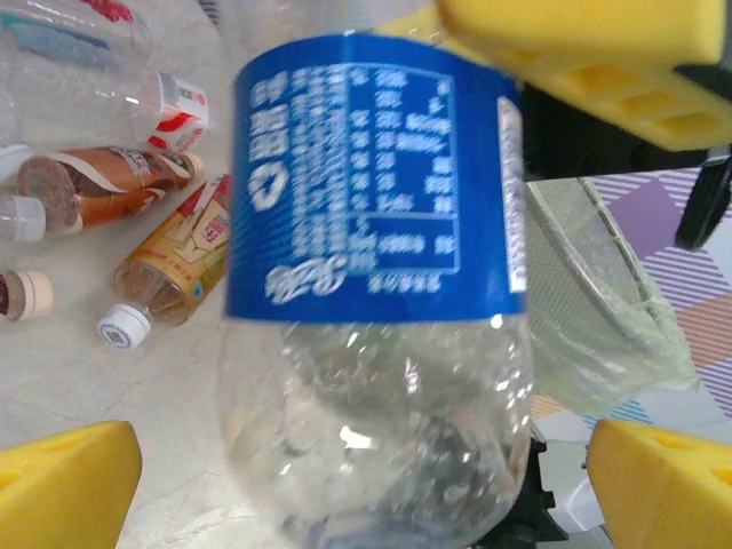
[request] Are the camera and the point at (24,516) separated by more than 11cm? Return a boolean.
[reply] False
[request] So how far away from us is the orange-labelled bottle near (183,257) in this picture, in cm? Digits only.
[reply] 33.8
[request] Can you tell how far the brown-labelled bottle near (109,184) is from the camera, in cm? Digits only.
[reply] 32.9
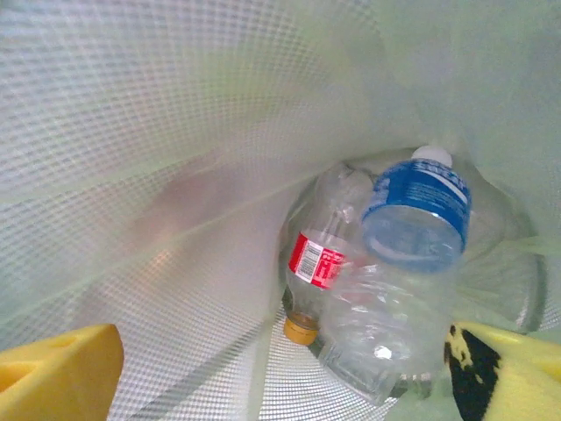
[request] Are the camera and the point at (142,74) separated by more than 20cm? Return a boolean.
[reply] False
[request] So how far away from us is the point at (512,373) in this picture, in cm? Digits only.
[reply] 6.7
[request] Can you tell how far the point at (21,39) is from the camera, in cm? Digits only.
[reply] 7.8
